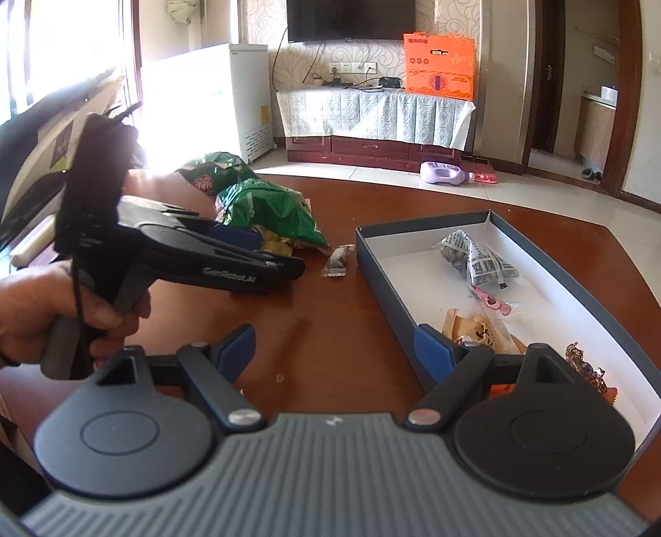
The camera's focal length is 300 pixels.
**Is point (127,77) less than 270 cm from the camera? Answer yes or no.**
yes

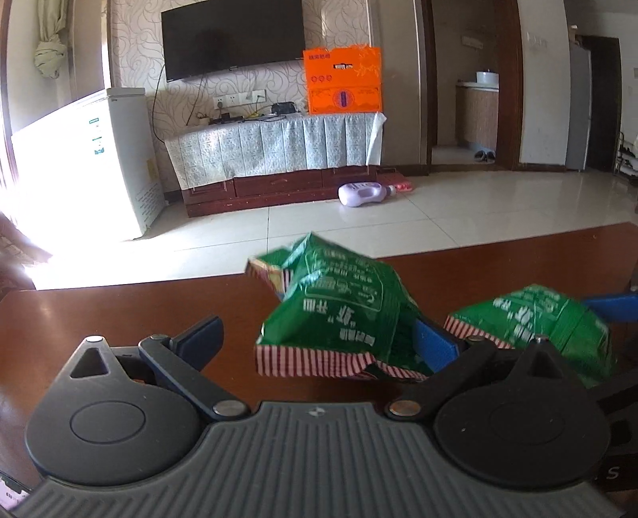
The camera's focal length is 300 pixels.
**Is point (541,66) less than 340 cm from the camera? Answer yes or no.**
yes

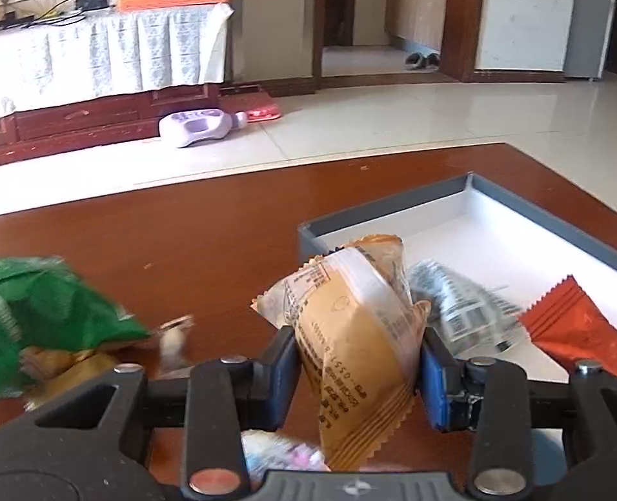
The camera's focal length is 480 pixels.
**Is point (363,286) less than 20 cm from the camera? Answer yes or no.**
yes

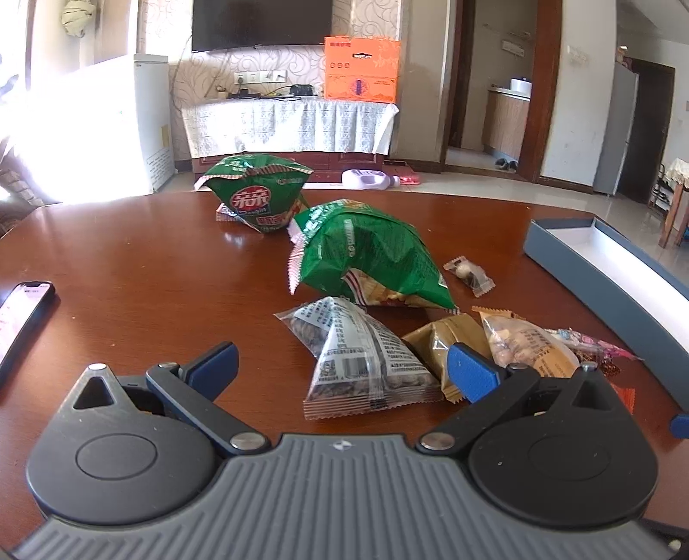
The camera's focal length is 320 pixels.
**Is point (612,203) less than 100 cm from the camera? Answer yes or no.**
no

